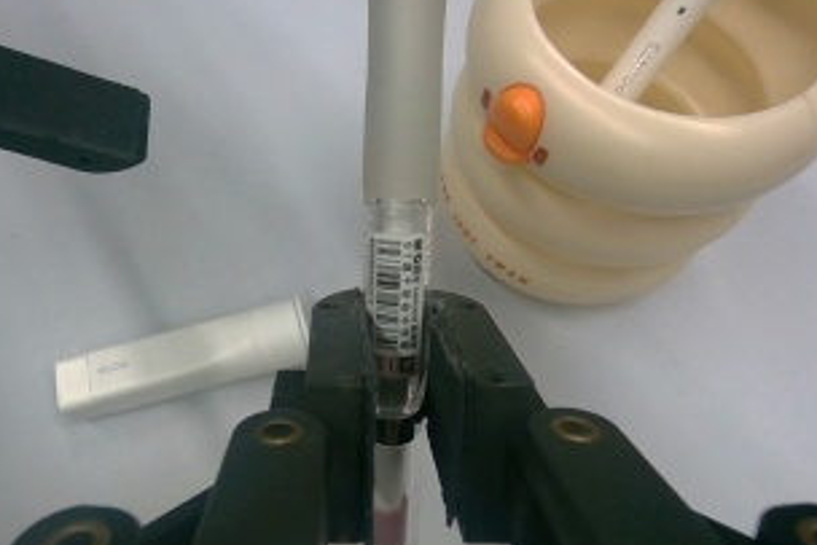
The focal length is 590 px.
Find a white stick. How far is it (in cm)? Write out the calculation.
Pixel: (178, 361)
Opposite edges: (176, 331), (192, 393)
Span in pixels = √((192 - 176)² + (393 - 331)²) = 64 px
Real span ≈ 2.2 cm
Depth = focal length × real span / span in pixels = 590 × 2.2 / 64 = 20.3 cm
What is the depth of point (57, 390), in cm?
19.7
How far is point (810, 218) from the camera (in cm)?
23.5
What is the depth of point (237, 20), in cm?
28.2
